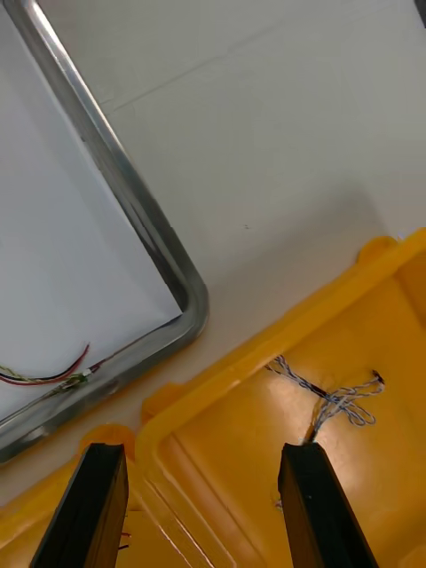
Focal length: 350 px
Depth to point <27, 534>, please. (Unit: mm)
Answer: 292 millimetres.
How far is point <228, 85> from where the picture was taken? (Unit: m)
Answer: 0.304 metres.
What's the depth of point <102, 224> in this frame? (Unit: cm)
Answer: 28.9 centimetres.
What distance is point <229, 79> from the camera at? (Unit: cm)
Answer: 30.4 centimetres.
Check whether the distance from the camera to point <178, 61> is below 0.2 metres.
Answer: No.
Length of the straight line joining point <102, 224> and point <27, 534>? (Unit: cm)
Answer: 26.9 centimetres.
